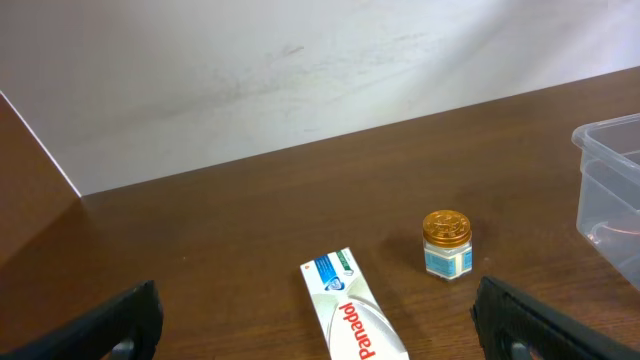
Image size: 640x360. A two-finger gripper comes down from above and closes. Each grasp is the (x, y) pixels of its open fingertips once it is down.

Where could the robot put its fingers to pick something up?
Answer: [[412, 248], [484, 249]]

